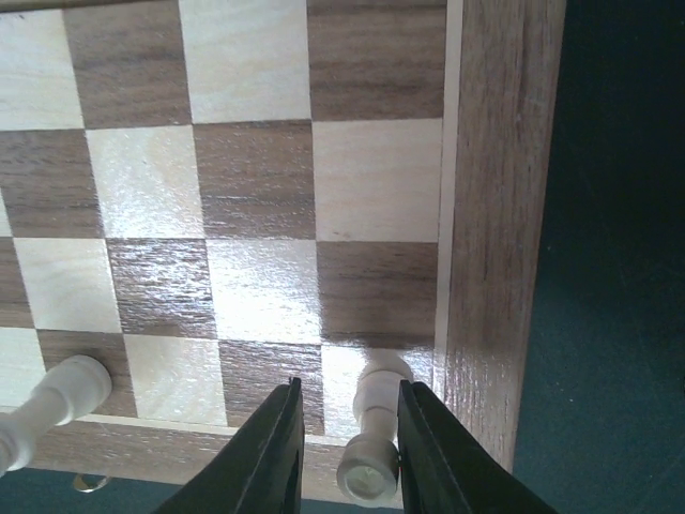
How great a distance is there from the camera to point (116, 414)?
0.443 ft

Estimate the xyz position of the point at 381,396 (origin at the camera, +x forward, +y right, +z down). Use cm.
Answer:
(10.9, 1.1, 3.6)

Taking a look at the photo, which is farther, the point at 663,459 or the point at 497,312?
the point at 663,459

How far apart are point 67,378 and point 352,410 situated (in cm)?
8.4

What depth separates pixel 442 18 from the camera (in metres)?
0.089

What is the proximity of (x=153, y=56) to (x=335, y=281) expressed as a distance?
7.1 centimetres

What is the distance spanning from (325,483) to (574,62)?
0.459ft

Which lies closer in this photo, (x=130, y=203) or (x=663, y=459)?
(x=130, y=203)

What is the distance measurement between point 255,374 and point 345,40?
9.1 centimetres

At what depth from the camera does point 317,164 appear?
0.336 feet

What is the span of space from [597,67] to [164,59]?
111 mm

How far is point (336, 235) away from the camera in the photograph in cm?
10.7

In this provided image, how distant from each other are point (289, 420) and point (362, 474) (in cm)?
2.4

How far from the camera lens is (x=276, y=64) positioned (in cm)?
9.7

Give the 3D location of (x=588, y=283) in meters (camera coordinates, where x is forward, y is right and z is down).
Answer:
(0.125, 0.075, 0.007)

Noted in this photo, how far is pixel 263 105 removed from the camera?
0.330 ft

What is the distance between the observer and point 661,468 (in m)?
0.137

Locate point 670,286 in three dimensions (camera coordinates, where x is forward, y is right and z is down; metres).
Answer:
(0.121, 0.097, 0.008)

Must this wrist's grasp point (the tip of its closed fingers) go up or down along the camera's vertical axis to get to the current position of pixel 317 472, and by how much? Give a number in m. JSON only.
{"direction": "down", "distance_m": 0.033}

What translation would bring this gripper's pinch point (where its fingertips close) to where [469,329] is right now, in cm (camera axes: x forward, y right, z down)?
(1.2, 3.1, -1.5)

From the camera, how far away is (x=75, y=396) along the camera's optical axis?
120 millimetres

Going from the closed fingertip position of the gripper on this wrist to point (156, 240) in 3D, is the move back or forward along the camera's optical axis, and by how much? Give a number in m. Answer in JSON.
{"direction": "forward", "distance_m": 0.020}

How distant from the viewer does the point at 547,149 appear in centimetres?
9.4

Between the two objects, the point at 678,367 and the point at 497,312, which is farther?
the point at 678,367

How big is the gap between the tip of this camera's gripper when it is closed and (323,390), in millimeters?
26
